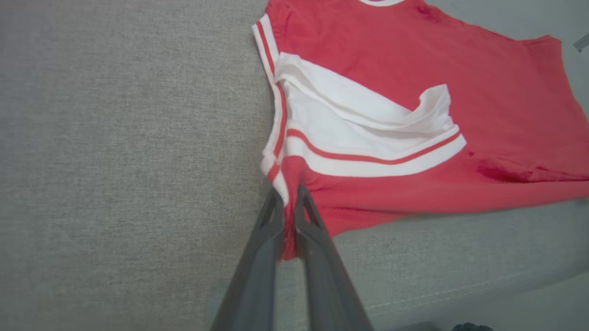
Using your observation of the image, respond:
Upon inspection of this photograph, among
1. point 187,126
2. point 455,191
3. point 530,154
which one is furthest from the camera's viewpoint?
point 530,154

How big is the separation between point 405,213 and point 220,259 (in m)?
0.128

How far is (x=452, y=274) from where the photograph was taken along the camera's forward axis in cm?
16.1

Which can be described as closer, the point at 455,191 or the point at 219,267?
the point at 219,267

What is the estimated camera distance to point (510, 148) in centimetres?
20.8

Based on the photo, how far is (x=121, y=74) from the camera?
14.3 cm

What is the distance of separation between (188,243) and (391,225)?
13.2 centimetres

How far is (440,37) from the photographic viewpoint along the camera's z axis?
0.793 ft

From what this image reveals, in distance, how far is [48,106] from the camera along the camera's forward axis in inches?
4.97

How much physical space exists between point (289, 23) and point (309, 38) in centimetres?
2.0

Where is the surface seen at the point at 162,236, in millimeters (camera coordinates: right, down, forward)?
(-71, 38, 121)

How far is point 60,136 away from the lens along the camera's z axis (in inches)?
4.83

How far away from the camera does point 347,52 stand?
0.194 m

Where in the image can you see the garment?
[417, 91]

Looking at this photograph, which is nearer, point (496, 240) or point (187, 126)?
point (187, 126)

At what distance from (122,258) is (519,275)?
11.34 inches

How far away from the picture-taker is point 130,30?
15.7cm

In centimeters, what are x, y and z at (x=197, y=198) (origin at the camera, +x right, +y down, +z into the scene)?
(-5.6, 1.9, 13.1)
